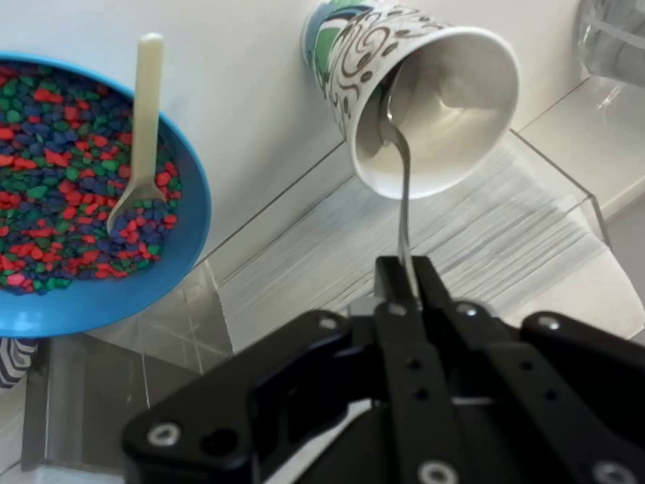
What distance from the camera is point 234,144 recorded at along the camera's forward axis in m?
0.33

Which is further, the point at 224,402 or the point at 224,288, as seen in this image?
the point at 224,288

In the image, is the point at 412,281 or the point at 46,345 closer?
the point at 412,281

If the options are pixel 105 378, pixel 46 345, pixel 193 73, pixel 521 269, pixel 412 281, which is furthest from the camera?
pixel 105 378

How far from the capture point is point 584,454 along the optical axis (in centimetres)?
7.3

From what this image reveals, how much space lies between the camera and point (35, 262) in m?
0.30

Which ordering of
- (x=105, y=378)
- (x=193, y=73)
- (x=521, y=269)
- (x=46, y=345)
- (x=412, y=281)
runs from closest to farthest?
(x=412, y=281) < (x=521, y=269) < (x=193, y=73) < (x=46, y=345) < (x=105, y=378)

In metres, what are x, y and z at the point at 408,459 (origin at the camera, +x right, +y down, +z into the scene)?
(0.012, 0.031, 0.071)

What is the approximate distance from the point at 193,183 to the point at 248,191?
0.285 ft

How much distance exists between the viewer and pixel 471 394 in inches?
4.23

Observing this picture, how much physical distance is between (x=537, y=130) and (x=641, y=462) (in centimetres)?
38.7

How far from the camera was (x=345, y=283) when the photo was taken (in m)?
0.33

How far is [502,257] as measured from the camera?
26.3cm

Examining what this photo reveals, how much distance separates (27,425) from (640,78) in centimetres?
48.2

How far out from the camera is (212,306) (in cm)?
42.7

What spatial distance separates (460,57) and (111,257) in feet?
0.77

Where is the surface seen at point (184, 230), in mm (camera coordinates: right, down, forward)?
(-84, -7, 298)

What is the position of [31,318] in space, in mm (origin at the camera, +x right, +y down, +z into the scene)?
(-176, 46, 294)

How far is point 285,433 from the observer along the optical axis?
10.8 centimetres

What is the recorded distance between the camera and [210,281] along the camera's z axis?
1.330ft

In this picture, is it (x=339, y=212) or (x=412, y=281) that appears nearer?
(x=412, y=281)

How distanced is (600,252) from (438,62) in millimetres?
131

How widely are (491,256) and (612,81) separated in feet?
0.75
